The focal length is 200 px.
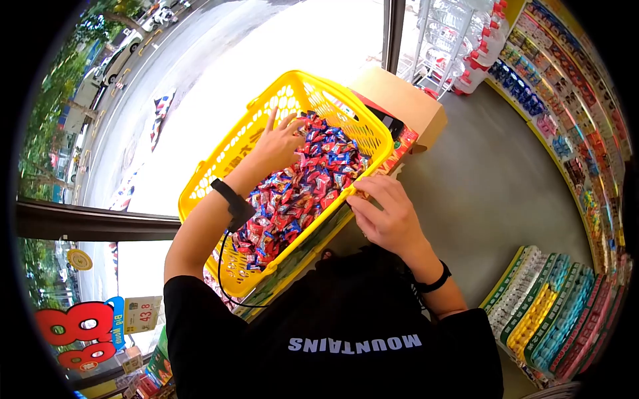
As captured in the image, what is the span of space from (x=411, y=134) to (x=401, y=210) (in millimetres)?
405

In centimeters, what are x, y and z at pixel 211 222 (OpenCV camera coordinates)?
(-19.1, 2.5, 29.9)

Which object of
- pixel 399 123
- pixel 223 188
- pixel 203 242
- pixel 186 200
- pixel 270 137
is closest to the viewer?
pixel 203 242

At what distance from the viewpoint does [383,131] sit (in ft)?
1.097

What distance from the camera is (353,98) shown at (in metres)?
0.350

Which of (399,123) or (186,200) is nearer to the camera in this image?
(186,200)

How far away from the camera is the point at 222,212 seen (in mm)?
313

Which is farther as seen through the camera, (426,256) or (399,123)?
(399,123)

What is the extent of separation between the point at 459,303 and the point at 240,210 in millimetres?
480

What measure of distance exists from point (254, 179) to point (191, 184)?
0.729ft

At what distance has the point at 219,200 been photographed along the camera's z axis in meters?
0.311

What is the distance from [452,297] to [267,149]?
0.472m

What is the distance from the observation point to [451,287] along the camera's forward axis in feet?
1.094

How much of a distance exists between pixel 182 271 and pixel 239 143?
0.333 metres

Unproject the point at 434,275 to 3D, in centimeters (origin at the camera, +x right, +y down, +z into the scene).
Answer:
(19.3, 12.4, 31.7)

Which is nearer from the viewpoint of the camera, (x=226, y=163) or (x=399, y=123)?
(x=226, y=163)

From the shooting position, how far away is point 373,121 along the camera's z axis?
0.339 meters

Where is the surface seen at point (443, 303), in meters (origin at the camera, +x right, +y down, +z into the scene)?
(0.230, 0.192, 0.325)

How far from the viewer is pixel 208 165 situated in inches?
16.78

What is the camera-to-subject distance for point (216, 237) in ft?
1.036

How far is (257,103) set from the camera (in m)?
0.401

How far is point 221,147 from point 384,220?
390 millimetres

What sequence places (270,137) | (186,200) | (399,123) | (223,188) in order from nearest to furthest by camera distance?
1. (223,188)
2. (270,137)
3. (186,200)
4. (399,123)
